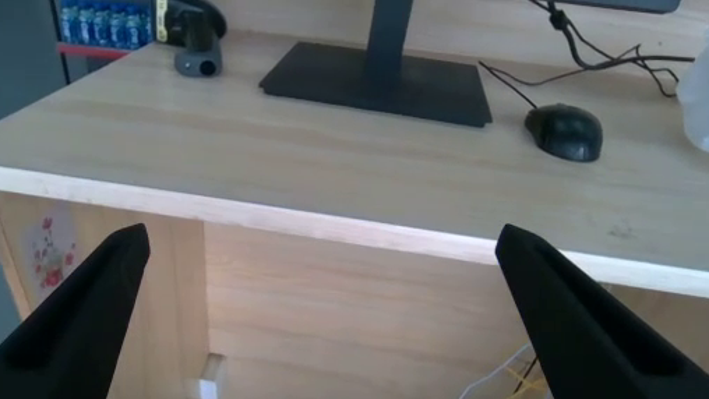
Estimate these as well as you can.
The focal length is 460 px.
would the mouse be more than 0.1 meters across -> No
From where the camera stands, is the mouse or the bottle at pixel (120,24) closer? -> The mouse
